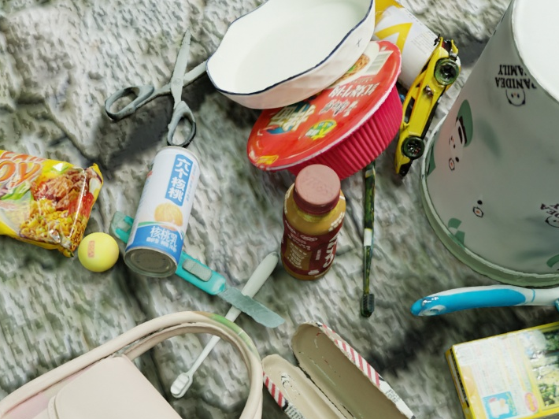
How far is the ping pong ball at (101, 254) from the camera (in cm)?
73.9
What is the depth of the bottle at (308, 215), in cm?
69.2
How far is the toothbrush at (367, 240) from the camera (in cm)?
77.8
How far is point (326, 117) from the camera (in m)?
0.730
